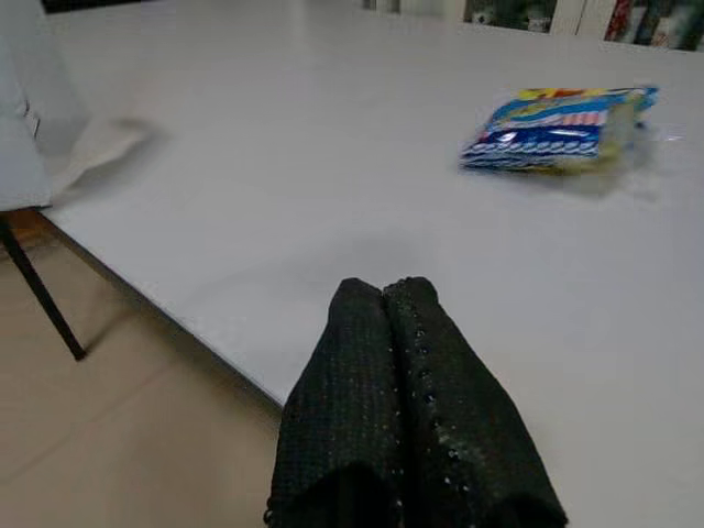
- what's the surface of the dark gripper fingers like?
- They have a fine ribbed texture with small shiny specks along the edges.
- Compute the depth of the packet at column 561, row 127 in camera coordinates.
- 10.9 in
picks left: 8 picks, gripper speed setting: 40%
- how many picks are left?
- There are 8 picks left.
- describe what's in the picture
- A black two-fingered gripper is held over a white tabletop with a shiny, mostly blue plastic packet on it and a beige floor showing beyond the table edge.
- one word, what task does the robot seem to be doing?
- Grasping
